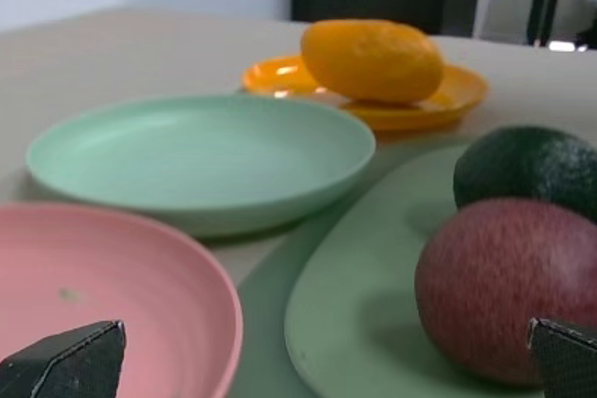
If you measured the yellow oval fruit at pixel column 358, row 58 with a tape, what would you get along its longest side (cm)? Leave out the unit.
10.6
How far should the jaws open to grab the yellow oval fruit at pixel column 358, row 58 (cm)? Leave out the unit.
5.4
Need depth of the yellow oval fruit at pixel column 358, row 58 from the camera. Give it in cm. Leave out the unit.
42.8
